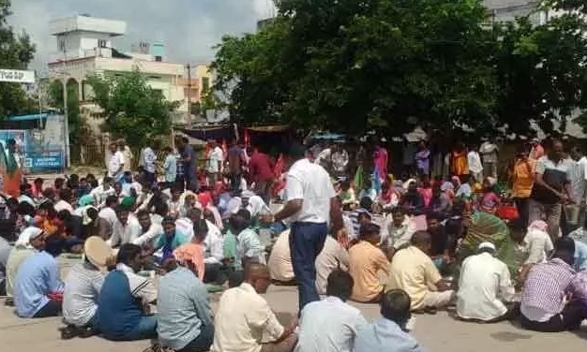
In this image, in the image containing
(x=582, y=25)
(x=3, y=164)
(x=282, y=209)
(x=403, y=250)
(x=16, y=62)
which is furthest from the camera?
(x=16, y=62)

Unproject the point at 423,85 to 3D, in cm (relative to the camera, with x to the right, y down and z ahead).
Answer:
(366, -255, 2279)

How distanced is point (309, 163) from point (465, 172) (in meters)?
14.7

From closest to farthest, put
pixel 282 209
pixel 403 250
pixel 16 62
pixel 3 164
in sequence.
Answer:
pixel 282 209, pixel 403 250, pixel 3 164, pixel 16 62

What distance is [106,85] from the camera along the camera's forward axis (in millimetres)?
41923

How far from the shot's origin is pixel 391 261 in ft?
30.8

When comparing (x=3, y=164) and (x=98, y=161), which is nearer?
(x=3, y=164)

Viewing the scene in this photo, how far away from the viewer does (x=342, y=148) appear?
2398 centimetres

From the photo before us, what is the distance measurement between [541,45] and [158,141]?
2203cm

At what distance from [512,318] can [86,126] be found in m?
40.1

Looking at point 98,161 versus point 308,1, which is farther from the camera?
point 98,161

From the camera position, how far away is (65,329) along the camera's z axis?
25.2ft

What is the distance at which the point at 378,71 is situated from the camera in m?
23.6

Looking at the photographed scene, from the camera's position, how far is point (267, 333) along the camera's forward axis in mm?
6457

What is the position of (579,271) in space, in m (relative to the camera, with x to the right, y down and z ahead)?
(3.08, 1.03, 8.71)

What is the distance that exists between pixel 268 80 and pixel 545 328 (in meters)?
24.9

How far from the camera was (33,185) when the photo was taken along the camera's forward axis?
17.6m

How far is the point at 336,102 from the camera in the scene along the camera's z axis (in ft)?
77.5

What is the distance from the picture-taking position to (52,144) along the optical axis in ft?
125

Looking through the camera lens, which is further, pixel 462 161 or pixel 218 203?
pixel 462 161

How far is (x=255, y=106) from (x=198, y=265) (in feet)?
80.4

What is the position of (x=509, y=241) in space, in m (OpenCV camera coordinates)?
(2.56, 0.78, 9.55)

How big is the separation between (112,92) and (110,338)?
3487 cm
